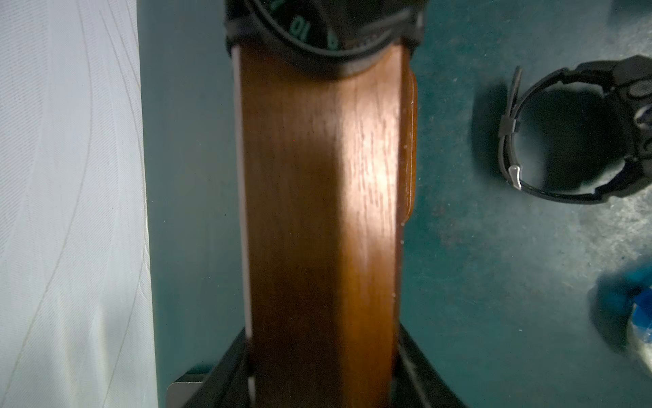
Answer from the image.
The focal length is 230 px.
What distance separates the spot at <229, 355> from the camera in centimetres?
7.1 cm from the camera.
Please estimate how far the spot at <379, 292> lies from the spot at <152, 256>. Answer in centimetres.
Around 43.4 cm.
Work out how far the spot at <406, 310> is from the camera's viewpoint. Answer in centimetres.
20.1 cm from the camera.
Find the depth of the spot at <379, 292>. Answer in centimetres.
It's roughly 6.4 cm from the lens.
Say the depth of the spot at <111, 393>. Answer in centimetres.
The camera is 34.5 cm from the spot at <111, 393>.
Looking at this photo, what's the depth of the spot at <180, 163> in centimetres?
About 32.3 cm.
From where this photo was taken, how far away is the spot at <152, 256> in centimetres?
Roughly 37.6 cm.
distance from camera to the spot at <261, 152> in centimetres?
About 5.9 cm from the camera.
